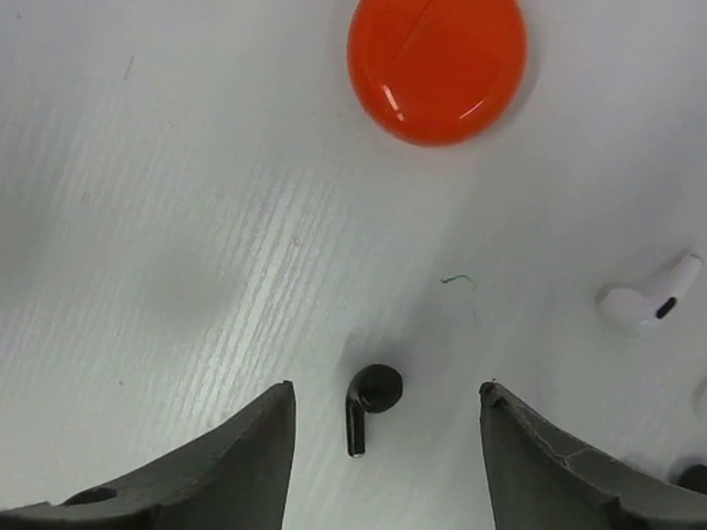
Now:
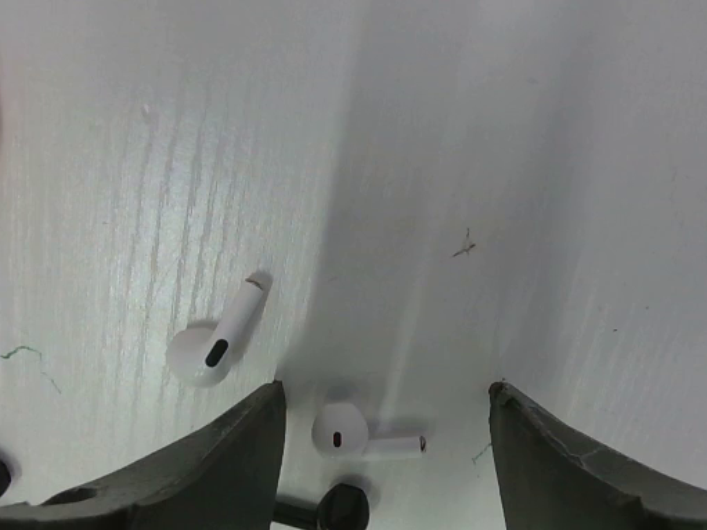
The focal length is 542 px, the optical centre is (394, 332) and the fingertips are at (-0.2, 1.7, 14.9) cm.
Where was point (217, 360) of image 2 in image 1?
[664, 314]
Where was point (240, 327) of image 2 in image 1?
[684, 291]
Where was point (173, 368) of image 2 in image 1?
[611, 315]
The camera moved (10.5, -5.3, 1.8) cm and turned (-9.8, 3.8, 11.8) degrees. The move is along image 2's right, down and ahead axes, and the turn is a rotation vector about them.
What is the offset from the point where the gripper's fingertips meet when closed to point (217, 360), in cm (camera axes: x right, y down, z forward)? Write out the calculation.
In image 1: (664, 314)
Lens distortion: small
Without the rotation = (664, 314) rotated by (9.8, -3.8, -11.8) degrees = (609, 171)
Parallax in x = 609 - 217 = 392 px
Pixels from centre = 609 - 394 = 215 px
Depth = (focal length × move right - pixels from centre × move ahead) / parallax = (542 × 10.5 - 215 × 1.8) / 392 = (5691 - 387) / 392 = 5304 / 392 = 13.5 cm
Right of the camera = (x - centre x) × depth / focal length = (217 - 394) × 13.5 / 542 = -4.4 cm
Down from the camera = (y - centre y) × depth / focal length = (360 - 332) × 13.5 / 542 = 0.7 cm
Offset = (right, down, depth) - fingertips = (-4.4, 0.7, 13.5) - (-0.2, 1.7, 14.9) = (-4.2, -1.0, -1.4) cm
Between the fingers? maybe
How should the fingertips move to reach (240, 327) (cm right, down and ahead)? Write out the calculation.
In image 1: (684, 291)
Lens distortion: small
Without the rotation = (684, 291) rotated by (9.8, -3.8, -11.8) degrees = (625, 143)
Parallax in x = 625 - 240 = 385 px
Pixels from centre = 625 - 394 = 231 px
Depth = (focal length × move right - pixels from centre × move ahead) / parallax = (542 × 10.5 - 231 × 1.8) / 385 = (5691 - 415.8) / 385 = 5275.2 / 385 = 13.7 cm
Right of the camera = (x - centre x) × depth / focal length = (240 - 394) × 13.7 / 542 = -3.9 cm
Down from the camera = (y - centre y) × depth / focal length = (327 - 332) × 13.7 / 542 = -0.1 cm
Offset = (right, down, depth) - fingertips = (-3.9, -0.1, 13.7) - (-0.2, 1.7, 14.9) = (-3.7, -1.8, -1.2) cm
Between the fingers? no
